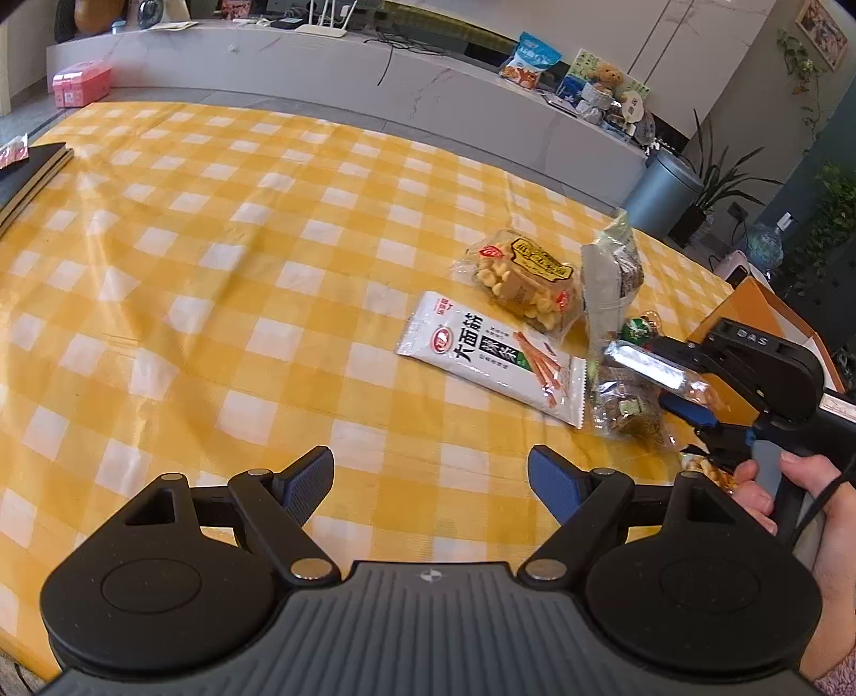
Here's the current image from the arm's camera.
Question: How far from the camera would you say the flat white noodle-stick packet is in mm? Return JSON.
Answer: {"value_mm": 270}

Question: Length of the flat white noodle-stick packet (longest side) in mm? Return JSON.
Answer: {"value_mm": 140}

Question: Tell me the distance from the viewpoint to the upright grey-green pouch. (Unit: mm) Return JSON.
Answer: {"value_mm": 274}

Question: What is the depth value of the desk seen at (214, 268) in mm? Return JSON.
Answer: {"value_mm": 249}

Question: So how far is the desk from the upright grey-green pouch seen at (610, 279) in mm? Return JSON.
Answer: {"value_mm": 288}

